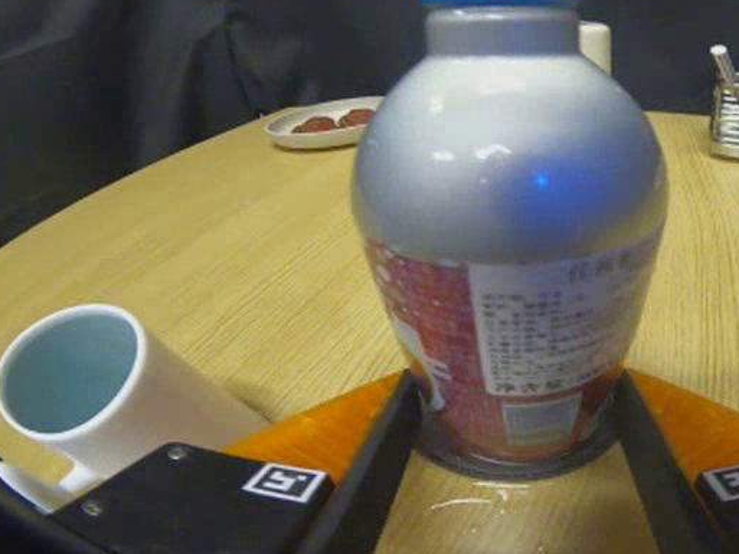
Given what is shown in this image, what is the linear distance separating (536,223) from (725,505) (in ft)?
0.23

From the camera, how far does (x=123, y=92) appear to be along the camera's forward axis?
0.81 meters

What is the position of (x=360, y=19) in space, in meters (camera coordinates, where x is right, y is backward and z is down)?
(-0.049, -0.774, -0.549)

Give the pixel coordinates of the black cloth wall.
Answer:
[117, 2]

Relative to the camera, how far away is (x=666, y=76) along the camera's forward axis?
0.54 m

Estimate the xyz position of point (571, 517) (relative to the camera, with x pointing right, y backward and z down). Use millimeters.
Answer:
(60, -132, 97)

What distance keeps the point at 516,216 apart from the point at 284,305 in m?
0.24

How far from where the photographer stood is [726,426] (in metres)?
0.09

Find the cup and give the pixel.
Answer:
[88,390]

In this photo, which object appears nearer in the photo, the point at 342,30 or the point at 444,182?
the point at 444,182

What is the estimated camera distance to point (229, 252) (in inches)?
14.99

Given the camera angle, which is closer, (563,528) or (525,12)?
(525,12)

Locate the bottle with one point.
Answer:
(509, 218)

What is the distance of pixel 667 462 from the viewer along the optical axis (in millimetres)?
81

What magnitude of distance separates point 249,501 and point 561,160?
93 mm

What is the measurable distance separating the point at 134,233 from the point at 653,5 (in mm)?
765

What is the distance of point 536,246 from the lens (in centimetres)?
7.8

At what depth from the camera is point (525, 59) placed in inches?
3.05

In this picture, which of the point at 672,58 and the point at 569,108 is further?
the point at 672,58

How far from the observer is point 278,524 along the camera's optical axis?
7.4 cm
